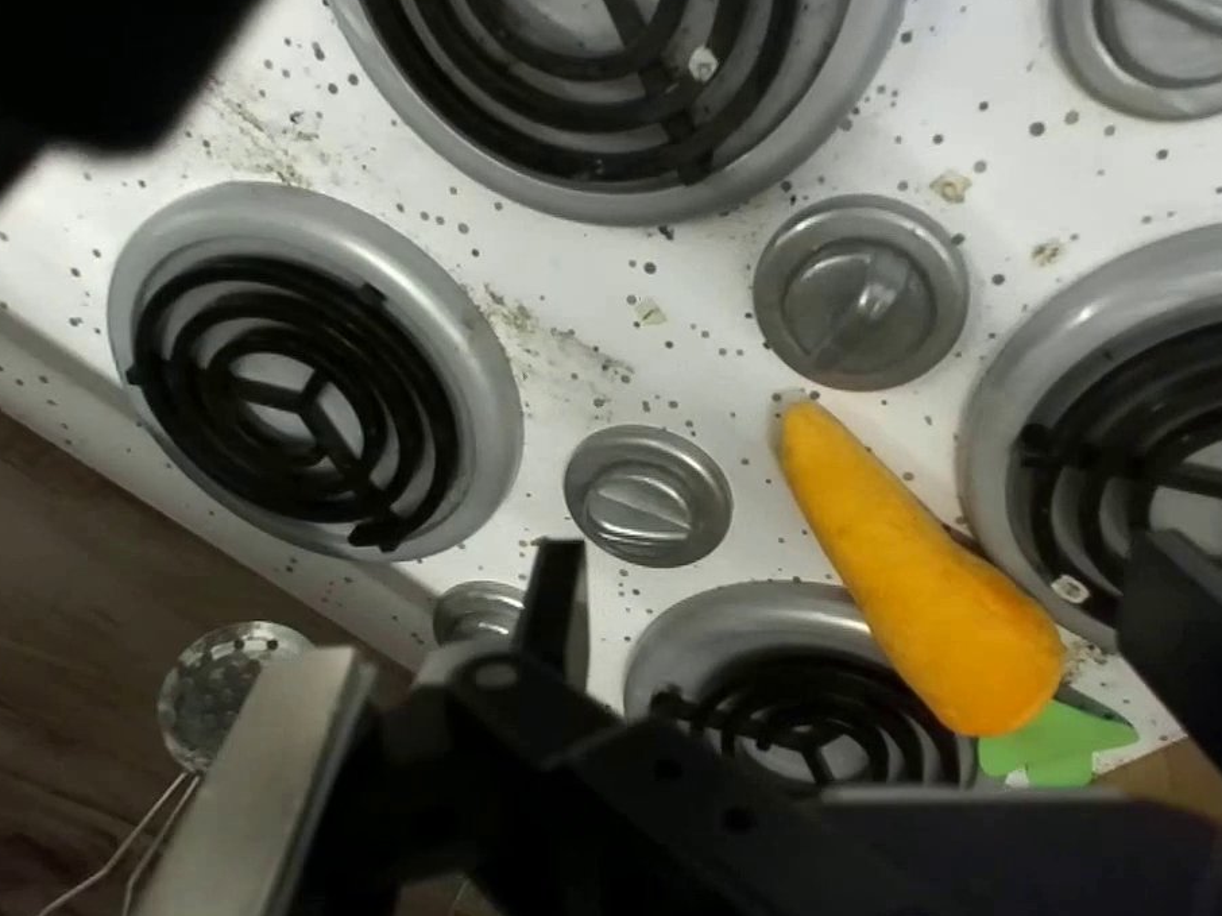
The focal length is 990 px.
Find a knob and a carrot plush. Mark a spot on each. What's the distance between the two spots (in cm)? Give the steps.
Knob: at (861, 293), depth ≈ 23.7 cm
Carrot plush: at (923, 579), depth ≈ 27.0 cm
Difference across the image ≈ 7.6 cm
Depth difference = 27.0 − 23.7 = 3.3 cm
Straight-line distance = √(difference across the image² + depth difference²) = √(7.6² + 3.3²) = 8.3 cm
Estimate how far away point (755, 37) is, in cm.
21.6
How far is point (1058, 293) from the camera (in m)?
0.242
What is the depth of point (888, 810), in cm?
9.1
